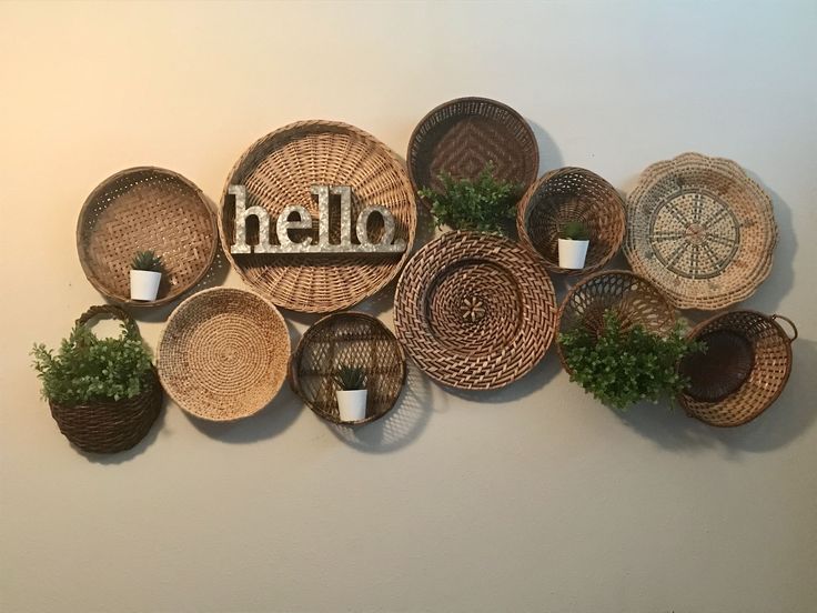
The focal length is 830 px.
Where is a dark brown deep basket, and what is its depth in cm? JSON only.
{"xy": [110, 413], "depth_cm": 166.1}
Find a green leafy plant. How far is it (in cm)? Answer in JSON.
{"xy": [626, 361], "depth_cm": 162.1}
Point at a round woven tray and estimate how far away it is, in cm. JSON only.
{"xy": [290, 186], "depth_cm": 173.6}
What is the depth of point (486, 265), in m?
1.76
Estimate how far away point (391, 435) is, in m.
1.76
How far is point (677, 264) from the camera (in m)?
1.77
